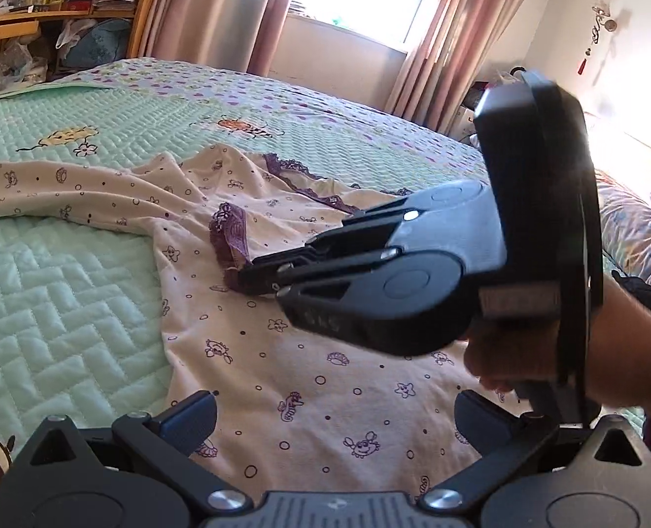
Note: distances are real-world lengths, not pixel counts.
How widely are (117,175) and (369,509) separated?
32.6cm

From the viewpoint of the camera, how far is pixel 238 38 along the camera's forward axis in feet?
6.167

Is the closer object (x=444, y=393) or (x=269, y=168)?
(x=444, y=393)

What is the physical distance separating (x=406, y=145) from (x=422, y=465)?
0.982m

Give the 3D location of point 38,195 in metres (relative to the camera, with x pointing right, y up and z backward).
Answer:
(-0.238, 0.065, -0.234)

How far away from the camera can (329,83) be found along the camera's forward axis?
227.7 centimetres

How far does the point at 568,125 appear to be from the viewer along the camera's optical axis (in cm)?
7.9

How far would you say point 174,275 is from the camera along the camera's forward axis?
22.5 centimetres

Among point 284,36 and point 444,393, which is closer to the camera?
point 444,393

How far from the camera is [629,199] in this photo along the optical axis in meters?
0.902

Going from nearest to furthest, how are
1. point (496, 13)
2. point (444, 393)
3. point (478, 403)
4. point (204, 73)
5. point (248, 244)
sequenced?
point (478, 403) < point (444, 393) < point (248, 244) < point (204, 73) < point (496, 13)

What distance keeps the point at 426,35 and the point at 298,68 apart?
0.864 metres

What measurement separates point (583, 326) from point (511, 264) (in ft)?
0.100

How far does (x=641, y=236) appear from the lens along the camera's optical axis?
0.793 m

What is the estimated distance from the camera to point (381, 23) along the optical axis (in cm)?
223.3

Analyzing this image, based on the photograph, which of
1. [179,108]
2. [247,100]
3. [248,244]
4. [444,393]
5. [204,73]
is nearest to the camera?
[444,393]

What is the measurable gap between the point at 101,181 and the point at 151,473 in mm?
291

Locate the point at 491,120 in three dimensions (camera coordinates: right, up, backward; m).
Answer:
(0.045, 0.041, -0.090)

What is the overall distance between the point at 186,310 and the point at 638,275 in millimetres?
1132

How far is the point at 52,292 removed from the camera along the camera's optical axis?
0.179 m

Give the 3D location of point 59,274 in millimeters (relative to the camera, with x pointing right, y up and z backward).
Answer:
(-173, -1, -194)

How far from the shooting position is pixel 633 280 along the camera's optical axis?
0.687 metres

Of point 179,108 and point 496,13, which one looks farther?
point 496,13
